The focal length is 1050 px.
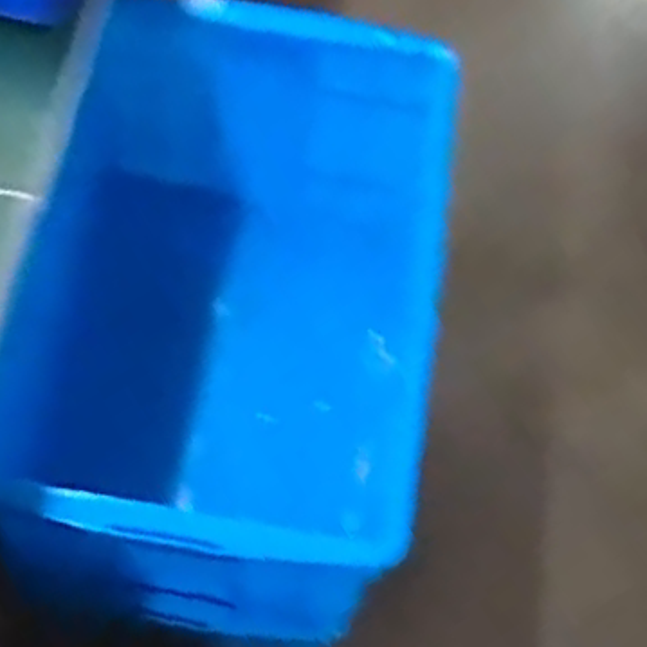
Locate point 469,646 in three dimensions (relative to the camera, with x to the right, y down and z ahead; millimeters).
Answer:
(196, 435, 1410)

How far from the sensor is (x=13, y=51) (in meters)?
0.939

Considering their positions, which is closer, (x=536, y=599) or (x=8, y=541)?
(x=8, y=541)

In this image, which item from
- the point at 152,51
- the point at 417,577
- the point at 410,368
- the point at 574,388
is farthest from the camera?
the point at 574,388

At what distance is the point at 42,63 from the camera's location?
94.0 centimetres

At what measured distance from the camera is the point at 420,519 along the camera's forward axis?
1482 millimetres

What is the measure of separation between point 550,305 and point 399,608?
0.512 metres

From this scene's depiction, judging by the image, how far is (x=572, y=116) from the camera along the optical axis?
177.9 centimetres

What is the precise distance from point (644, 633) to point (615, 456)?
0.254 m

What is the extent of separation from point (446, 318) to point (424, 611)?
43.8cm

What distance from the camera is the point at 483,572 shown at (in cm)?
146.9

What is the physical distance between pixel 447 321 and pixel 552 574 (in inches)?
15.52

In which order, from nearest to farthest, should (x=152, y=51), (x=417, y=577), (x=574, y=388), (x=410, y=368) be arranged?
(x=410, y=368)
(x=152, y=51)
(x=417, y=577)
(x=574, y=388)

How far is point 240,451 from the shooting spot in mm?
1109

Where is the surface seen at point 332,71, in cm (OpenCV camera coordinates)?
(0.8, -24.9, 106.4)

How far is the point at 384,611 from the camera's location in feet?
4.569

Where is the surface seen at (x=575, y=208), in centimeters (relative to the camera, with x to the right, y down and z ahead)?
(42.0, -19.1, 181.1)

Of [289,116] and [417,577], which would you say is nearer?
[289,116]

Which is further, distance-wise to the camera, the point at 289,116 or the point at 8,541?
the point at 289,116

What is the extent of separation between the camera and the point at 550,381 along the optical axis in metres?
1.579

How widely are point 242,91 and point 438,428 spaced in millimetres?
637

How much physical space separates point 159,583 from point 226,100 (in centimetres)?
50.8

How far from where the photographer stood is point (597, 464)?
155.5cm
